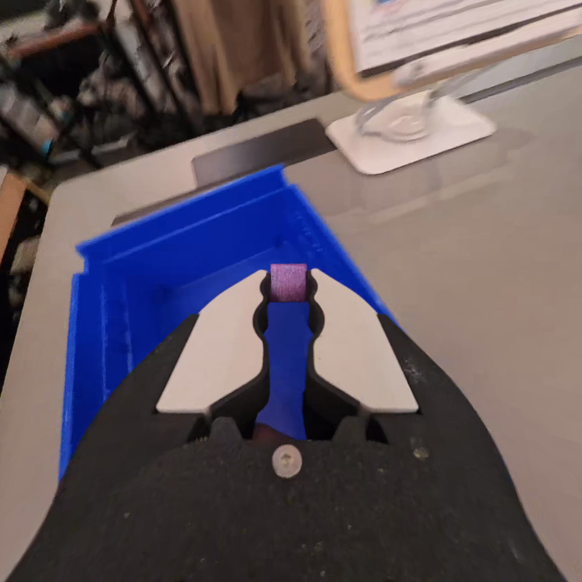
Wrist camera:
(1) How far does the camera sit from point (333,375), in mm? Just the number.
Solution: 71
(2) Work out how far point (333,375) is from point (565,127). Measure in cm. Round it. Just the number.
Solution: 56
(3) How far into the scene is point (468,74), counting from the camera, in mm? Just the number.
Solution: 354
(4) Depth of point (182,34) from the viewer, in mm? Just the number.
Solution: 1085
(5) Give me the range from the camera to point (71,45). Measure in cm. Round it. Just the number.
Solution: 145
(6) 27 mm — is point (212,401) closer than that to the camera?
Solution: No
